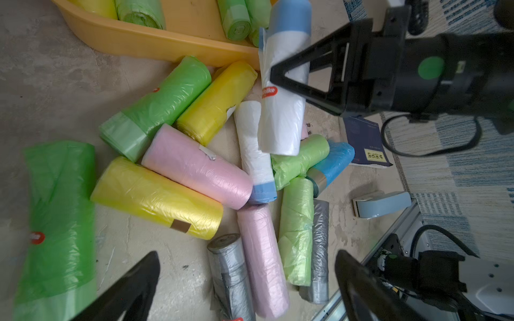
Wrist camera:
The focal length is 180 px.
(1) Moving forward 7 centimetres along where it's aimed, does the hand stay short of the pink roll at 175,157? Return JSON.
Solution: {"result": true}
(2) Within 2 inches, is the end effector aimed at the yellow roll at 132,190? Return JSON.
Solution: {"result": false}
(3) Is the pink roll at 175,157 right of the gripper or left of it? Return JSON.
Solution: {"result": "left"}
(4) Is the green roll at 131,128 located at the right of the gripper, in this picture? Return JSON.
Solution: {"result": false}
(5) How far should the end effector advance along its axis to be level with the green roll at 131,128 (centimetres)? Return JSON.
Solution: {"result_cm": 11.6}
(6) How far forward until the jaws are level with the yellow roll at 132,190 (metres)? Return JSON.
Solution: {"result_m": 0.078}
